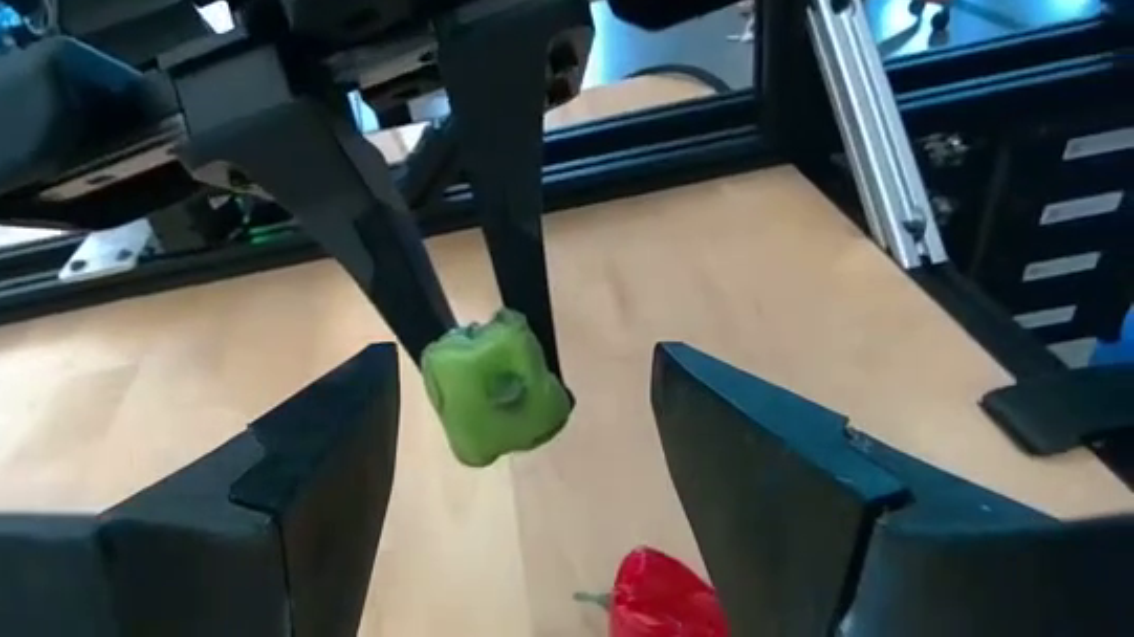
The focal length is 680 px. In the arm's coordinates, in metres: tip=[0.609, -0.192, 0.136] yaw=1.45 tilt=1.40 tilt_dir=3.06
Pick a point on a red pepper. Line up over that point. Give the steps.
Red pepper: at (665, 604)
Going straight down, the gripper lands: below the image
Gap right in the image ≈ 0.022 m
Gap up in the image ≈ 0.028 m
Image right, in the arm's axes = (cos(yaw), sin(yaw)) = (cos(1.45), sin(1.45)) = (0.121, 0.993)
Image up, in the arm's axes = (-sin(yaw), cos(yaw)) = (-0.993, 0.121)
Move = gap right × image right + gap up × image up = 0.022 × (0.121, 0.993) + 0.028 × (-0.993, 0.121) = (-0.025, 0.025) m
Goal = tip + move = (0.609, -0.192) + (-0.025, 0.025) = (0.584, -0.167) m
Length of the move = √((-0.025)² + 0.025²) = 0.035 m
Lined up before the move (within 0.02 m)? 0.035 ≥ 0.02, so no
